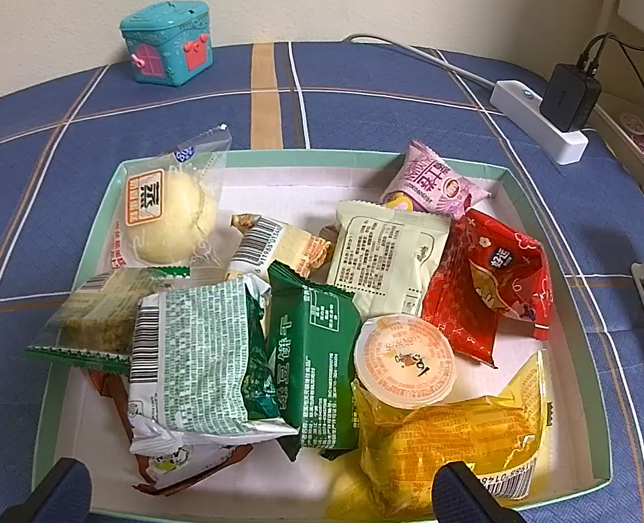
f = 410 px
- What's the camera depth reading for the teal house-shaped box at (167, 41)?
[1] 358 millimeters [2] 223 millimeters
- 1
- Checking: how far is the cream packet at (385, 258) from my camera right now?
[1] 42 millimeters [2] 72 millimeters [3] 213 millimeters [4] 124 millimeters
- 3
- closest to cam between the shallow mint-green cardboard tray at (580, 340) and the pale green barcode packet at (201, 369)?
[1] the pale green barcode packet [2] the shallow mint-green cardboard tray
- 1
